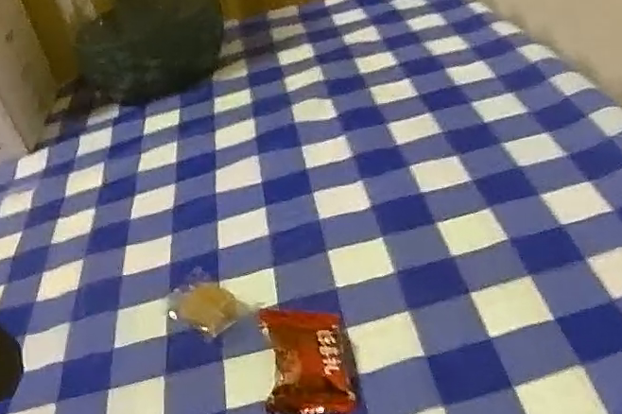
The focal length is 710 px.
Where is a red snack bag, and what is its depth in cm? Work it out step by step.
Location: (312, 359)
Endpoints: (276, 362), (349, 358)
Size in pixels = √((349 − 276)² + (362 − 358)²) = 73 px
Physical size ≈ 2.8 cm
Depth = focal length × physical size / size in pixels = 710 × 2.8 / 73 = 27.2 cm
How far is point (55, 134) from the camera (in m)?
0.526
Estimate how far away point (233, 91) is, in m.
0.511
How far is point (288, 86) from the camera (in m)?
0.496
